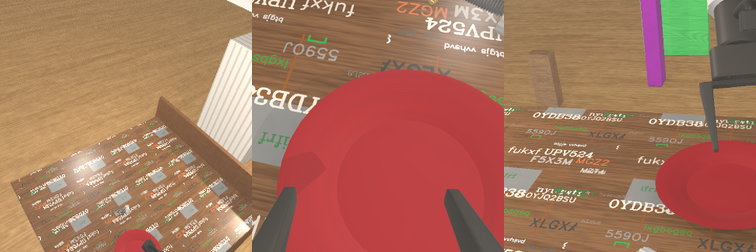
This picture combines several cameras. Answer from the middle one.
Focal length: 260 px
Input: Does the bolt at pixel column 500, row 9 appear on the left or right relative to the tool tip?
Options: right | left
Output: right
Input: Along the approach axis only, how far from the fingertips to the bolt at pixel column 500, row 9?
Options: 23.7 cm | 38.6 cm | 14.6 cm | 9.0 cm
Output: 14.6 cm
